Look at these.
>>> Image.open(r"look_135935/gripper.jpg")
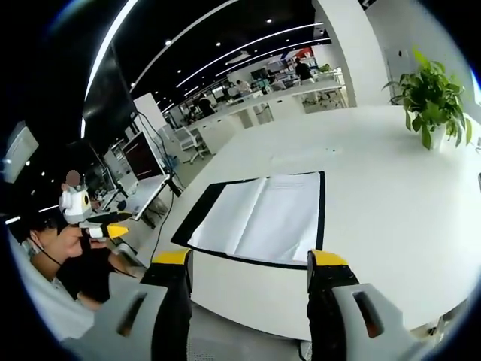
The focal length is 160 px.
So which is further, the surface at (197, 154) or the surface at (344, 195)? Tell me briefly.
The surface at (197, 154) is the farther one.
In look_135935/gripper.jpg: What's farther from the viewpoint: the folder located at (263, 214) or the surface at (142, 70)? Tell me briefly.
I'd go with the surface at (142, 70).
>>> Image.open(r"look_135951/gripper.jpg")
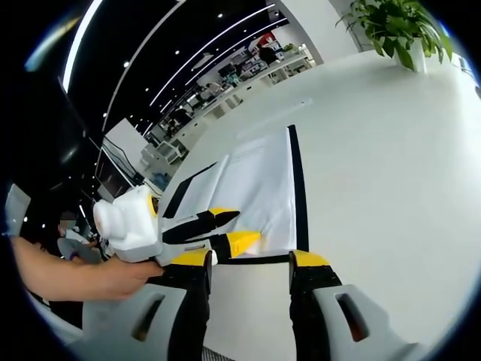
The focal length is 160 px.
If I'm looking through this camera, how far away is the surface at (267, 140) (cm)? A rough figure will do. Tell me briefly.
Depth: 38 cm.
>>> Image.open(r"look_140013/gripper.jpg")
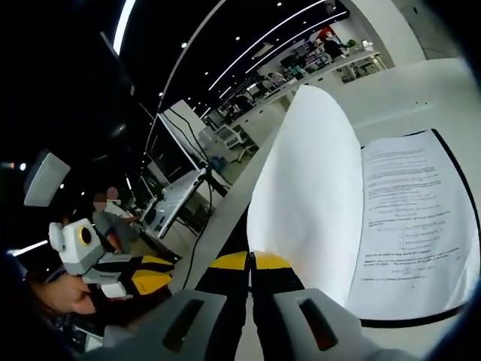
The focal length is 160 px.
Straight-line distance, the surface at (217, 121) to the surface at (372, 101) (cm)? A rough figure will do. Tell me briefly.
Roughly 509 cm in a straight line.
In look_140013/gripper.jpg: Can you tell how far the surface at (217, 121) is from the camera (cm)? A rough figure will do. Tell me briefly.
Depth: 491 cm.
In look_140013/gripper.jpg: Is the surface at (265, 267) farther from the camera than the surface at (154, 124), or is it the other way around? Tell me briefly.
The farther one is the surface at (154, 124).
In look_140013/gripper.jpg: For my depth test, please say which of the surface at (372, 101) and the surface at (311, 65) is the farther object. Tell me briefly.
The surface at (311, 65) is deeper.
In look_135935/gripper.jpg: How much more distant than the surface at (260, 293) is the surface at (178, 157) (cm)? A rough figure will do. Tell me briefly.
I'd say 344 cm.
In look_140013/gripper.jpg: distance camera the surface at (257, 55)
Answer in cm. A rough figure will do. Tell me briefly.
423 cm, roughly.
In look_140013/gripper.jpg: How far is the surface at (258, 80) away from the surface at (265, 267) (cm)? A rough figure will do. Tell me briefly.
Just about 572 cm.
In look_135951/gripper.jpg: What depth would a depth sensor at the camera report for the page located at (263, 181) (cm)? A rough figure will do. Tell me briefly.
The page located at (263, 181) sits about 28 cm away.
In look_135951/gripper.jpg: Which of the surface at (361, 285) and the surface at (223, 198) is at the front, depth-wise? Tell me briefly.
The surface at (361, 285), I think.
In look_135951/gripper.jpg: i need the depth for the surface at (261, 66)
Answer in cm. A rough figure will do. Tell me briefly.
About 364 cm.
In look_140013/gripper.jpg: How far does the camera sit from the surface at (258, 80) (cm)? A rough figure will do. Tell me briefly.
It's roughly 456 cm from the lens.
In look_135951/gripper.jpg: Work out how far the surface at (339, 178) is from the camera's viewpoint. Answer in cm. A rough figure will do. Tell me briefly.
About 19 cm.
